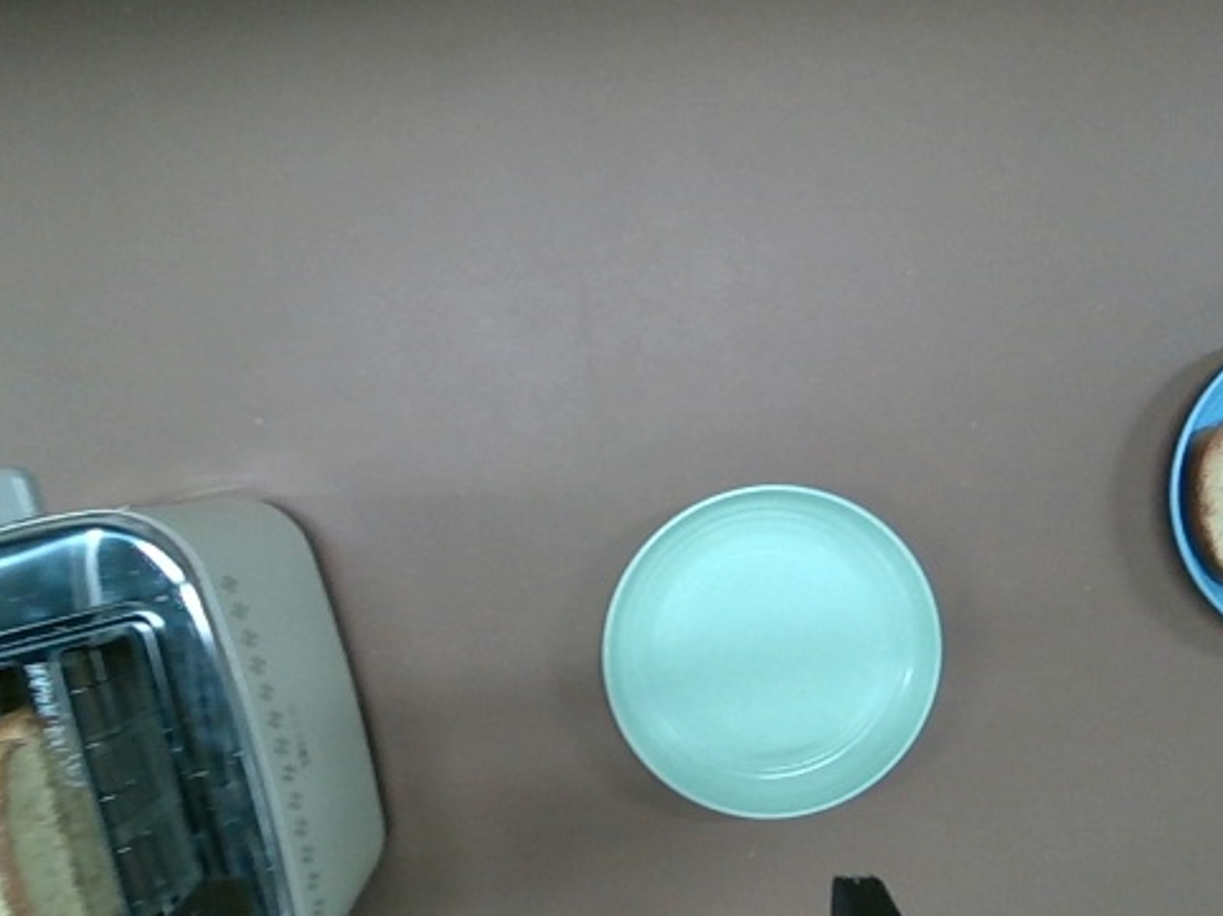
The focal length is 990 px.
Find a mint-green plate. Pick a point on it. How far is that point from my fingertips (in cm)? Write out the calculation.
Where the fingertips would meet: at (545, 897), depth ≈ 16.4 cm
Mint-green plate: at (770, 630), depth ≈ 59.3 cm
Forward = object depth − fingertip depth = 59.3 − 16.4 = 42.9 cm
Right of the fingertips ≈ 10.9 cm
Down from the fingertips ≈ 0.1 cm
Distance = √(forward² + right² + down²) = √(42.9² + 10.9² + 0.1²) = 44.3 cm
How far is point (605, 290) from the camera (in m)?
0.584
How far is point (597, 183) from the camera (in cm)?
58.0
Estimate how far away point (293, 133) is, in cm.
57.8
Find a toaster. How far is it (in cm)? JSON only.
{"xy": [168, 635], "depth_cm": 41.7}
